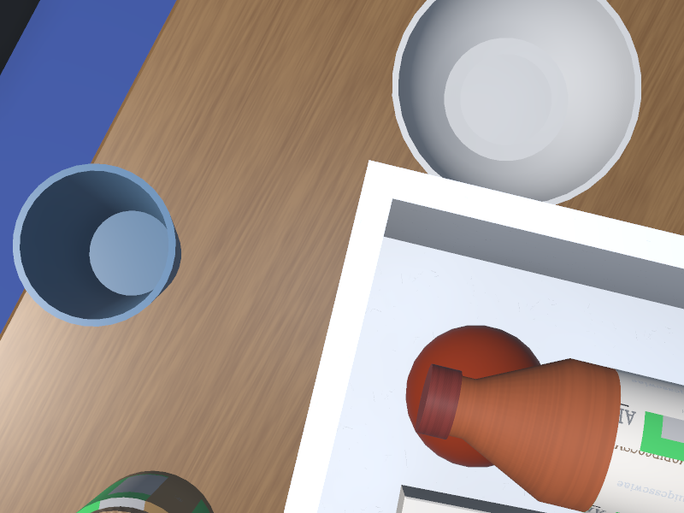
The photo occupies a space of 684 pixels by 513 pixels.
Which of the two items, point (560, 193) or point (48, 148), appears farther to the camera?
point (48, 148)

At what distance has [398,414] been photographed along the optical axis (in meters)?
0.605

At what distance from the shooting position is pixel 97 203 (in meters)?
0.575

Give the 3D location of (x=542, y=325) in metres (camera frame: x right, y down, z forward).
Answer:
(0.100, 0.034, 0.606)

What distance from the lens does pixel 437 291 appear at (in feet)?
1.990

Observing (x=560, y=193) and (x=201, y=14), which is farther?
(x=201, y=14)

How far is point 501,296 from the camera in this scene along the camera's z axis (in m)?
0.607

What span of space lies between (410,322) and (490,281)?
0.045 meters

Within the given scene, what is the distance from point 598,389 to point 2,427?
0.298 metres

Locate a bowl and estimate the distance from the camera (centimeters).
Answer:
(517, 93), 60.9 centimeters

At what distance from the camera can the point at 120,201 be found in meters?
0.583

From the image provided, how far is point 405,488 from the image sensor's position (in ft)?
1.942

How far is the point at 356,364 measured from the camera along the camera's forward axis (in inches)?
23.84

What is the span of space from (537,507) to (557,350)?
0.258 ft

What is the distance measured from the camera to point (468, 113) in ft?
1.997

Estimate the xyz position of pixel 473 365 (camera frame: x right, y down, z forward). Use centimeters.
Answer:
(5.9, 4.9, 54.4)

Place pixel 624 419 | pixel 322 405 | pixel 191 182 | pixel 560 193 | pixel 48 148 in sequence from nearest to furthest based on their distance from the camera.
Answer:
1. pixel 322 405
2. pixel 624 419
3. pixel 560 193
4. pixel 191 182
5. pixel 48 148

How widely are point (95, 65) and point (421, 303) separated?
0.996 meters
